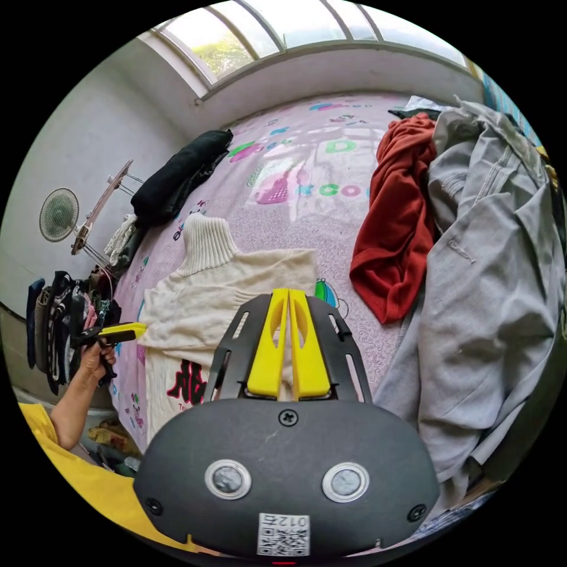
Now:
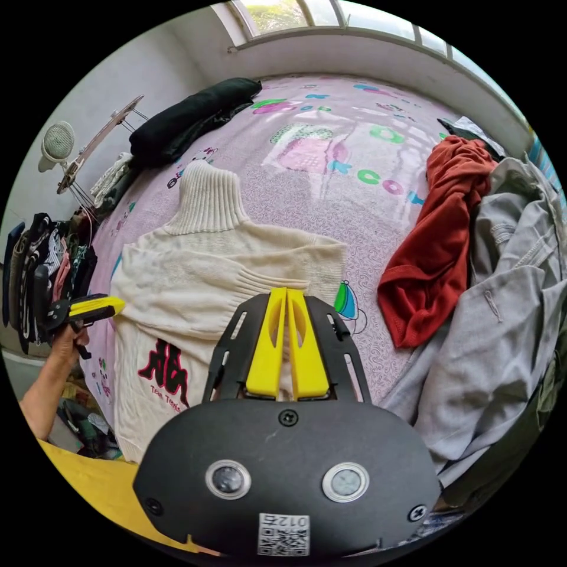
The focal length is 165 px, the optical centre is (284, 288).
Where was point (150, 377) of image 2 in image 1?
[177, 395]
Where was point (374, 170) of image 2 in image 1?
[332, 183]
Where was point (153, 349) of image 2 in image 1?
[179, 370]
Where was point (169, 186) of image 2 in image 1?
[175, 238]
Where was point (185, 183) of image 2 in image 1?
[187, 234]
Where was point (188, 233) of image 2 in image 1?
[196, 272]
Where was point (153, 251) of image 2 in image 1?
[170, 292]
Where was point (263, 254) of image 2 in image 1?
[253, 275]
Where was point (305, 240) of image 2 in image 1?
[282, 255]
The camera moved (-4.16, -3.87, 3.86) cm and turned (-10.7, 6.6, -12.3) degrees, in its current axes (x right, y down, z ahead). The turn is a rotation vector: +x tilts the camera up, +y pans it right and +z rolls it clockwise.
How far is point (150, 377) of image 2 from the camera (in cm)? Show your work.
Same point in image 1: (177, 395)
Lens distortion: too large to triangulate
Depth ≈ 20.5 cm
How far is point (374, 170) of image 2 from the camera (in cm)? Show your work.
Same point in image 1: (332, 183)
Lens distortion: too large to triangulate
Depth ≈ 22.8 cm
